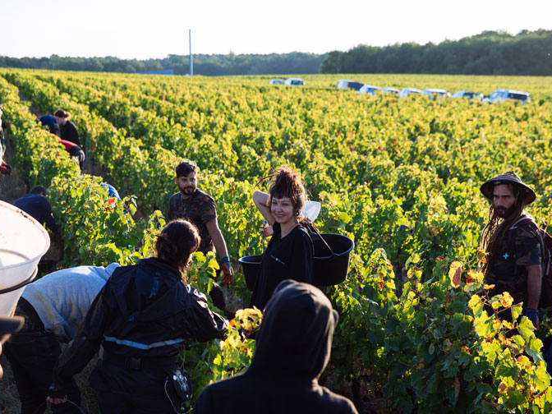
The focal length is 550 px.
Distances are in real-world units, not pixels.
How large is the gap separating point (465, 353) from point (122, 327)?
1.73 metres

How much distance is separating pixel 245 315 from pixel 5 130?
50.1 ft

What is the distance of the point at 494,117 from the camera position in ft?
70.3

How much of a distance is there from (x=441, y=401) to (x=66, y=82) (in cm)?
3287

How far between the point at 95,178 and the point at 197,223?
2.39 metres

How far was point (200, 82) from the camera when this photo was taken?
132ft

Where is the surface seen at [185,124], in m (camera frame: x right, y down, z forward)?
(-2.64, -2.41, 16.03)

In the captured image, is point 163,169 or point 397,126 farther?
point 397,126

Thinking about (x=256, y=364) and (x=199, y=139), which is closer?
(x=256, y=364)

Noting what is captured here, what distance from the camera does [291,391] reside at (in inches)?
59.9

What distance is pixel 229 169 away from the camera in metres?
8.94

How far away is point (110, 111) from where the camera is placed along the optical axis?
20.3 meters

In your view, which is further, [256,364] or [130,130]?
[130,130]

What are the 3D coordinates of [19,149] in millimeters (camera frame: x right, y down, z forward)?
(-5061, -1142, 10882)

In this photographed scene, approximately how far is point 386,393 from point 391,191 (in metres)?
4.36

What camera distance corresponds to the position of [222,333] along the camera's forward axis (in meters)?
3.01

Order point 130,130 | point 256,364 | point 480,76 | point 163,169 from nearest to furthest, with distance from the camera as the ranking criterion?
point 256,364
point 163,169
point 130,130
point 480,76

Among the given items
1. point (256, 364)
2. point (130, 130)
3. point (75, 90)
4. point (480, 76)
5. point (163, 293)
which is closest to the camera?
point (256, 364)

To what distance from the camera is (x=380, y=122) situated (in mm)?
17731

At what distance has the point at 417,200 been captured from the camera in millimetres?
6716

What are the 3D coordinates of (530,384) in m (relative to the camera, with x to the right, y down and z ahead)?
(1.24, 0.87, 2.67)

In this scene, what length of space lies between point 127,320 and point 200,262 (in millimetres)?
1171

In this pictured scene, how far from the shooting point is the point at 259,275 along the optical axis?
319cm
